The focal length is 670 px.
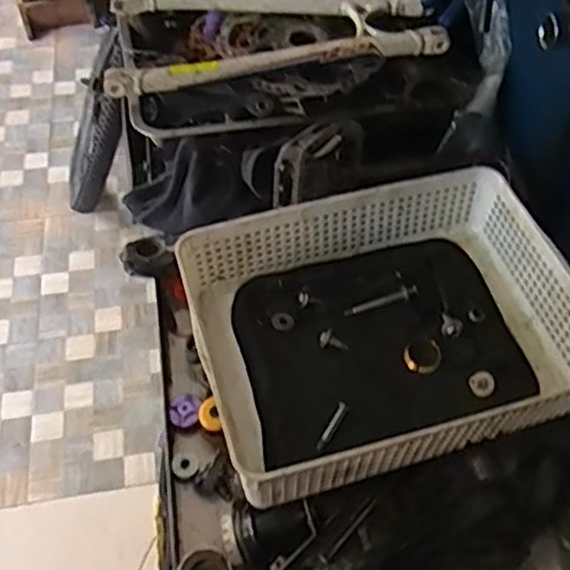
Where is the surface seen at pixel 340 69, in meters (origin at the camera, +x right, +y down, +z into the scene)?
(0.063, -0.244, 0.751)

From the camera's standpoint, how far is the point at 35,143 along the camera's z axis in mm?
2052

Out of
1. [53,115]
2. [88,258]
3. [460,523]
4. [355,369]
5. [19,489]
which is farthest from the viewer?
[53,115]

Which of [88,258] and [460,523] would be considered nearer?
[460,523]

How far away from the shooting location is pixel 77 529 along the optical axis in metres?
1.402

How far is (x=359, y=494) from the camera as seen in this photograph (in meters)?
0.580

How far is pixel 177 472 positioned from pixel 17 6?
7.255ft

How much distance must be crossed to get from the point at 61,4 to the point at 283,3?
1.760 m

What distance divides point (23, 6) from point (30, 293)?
1107 mm

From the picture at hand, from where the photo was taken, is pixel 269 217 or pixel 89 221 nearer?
pixel 269 217

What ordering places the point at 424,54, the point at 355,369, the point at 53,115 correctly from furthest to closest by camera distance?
1. the point at 53,115
2. the point at 424,54
3. the point at 355,369

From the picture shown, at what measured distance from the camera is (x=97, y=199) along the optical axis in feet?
5.834

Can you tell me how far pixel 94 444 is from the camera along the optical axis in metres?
1.522

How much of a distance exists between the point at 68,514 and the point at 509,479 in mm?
1142

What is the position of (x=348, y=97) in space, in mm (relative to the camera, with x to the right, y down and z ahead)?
(71, -208, 741)

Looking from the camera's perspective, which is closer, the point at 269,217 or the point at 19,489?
the point at 269,217

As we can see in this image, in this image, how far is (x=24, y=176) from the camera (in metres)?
1.950

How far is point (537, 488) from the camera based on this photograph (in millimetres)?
530

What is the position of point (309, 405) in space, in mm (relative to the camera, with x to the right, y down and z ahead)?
(22, 105, 592)

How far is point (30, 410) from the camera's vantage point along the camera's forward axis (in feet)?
5.081

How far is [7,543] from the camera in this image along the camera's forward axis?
1.394 metres

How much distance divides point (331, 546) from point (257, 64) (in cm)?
48.9

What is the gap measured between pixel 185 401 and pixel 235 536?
5.55 inches
